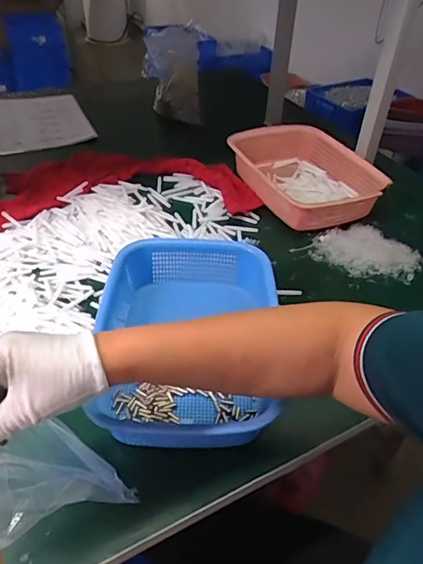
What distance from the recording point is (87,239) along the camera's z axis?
2.439 feet

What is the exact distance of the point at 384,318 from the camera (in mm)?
371

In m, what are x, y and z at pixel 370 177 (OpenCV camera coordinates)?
(0.289, -0.190, 0.826)

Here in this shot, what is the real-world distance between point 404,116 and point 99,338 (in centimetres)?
165.3

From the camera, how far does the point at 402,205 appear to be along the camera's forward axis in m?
0.812

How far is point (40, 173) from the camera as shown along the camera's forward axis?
0.856 metres

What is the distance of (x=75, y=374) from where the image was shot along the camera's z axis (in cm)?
34.0

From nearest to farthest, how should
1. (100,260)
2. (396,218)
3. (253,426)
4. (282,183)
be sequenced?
(253,426) < (100,260) < (396,218) < (282,183)

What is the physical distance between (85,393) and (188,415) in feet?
0.619

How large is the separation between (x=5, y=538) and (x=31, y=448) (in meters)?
0.107

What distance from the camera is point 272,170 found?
3.106ft

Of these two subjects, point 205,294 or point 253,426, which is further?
point 205,294

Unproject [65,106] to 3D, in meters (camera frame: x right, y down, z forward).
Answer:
(-0.361, -0.437, 1.149)

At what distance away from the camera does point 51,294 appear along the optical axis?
65.6 cm

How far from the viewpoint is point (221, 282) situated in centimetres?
66.0

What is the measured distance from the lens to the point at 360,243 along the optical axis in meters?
0.743

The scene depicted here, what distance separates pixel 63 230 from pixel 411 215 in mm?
600

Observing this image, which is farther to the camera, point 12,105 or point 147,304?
point 12,105

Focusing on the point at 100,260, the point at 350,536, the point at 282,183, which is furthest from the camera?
the point at 282,183

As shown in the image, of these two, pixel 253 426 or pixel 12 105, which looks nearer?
pixel 253 426

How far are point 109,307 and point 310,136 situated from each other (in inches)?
22.43

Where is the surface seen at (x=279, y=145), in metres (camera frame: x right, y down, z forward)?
(0.140, -0.282, 0.941)

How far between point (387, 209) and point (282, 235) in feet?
0.651
